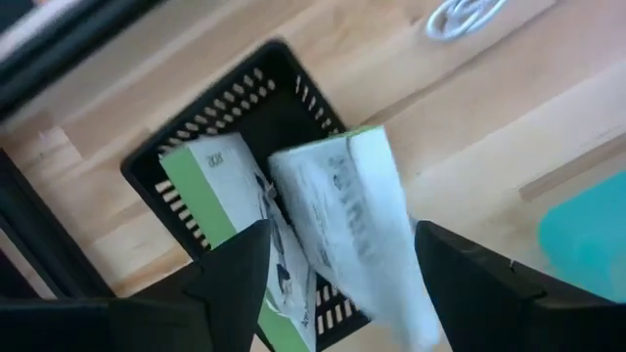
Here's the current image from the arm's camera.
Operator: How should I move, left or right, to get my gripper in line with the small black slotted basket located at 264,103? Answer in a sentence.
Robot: Relative to my fingers, the small black slotted basket located at 264,103 is on my left.
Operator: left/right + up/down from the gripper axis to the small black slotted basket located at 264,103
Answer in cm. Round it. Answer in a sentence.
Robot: Aligning the claw with the small black slotted basket located at 264,103 in the gripper frame takes 4 cm left and 3 cm up.
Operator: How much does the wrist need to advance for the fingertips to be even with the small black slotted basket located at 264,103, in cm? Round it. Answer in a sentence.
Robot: Moving straight along its axis, the tool tip reaches the level of the small black slotted basket located at 264,103 after 12 cm.
